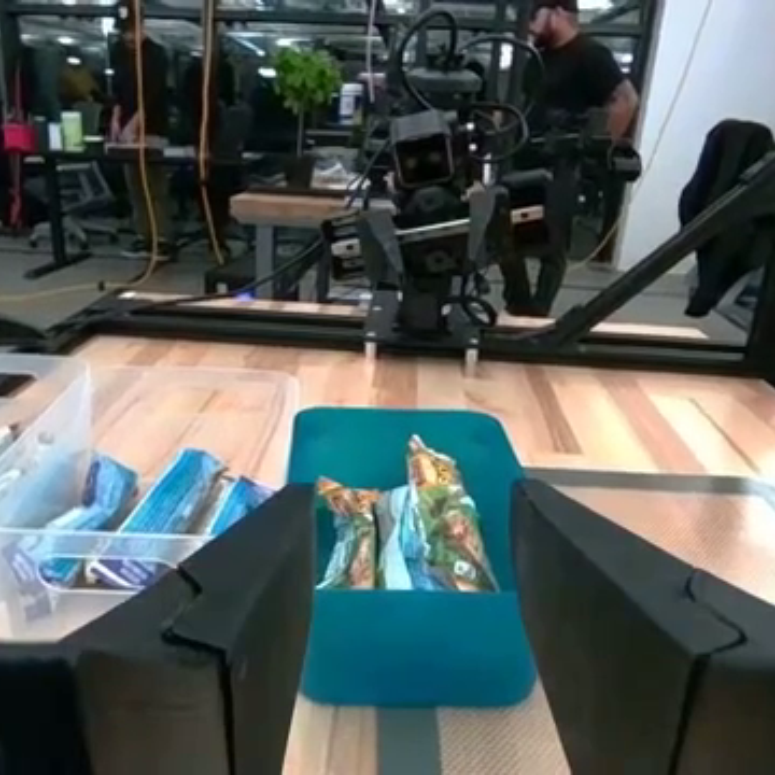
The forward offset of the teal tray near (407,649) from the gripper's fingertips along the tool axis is 5.5 in.
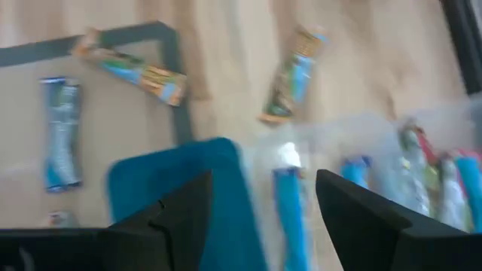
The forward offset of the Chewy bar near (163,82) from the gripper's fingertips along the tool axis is 7.9 in.
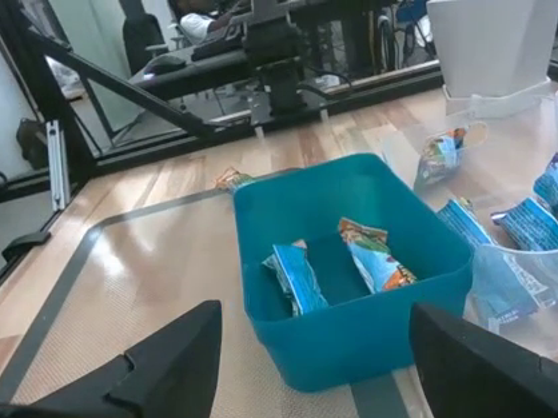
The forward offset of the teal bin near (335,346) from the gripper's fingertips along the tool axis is 4.2 in.
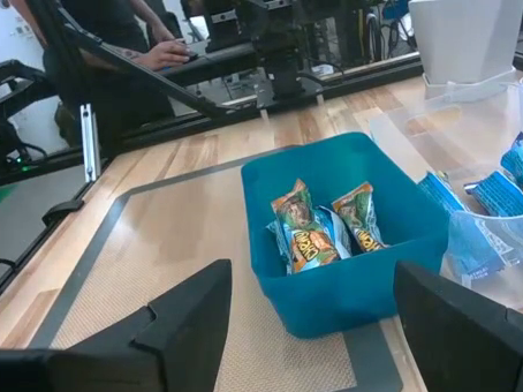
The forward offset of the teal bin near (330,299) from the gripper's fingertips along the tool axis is 4.2 in.
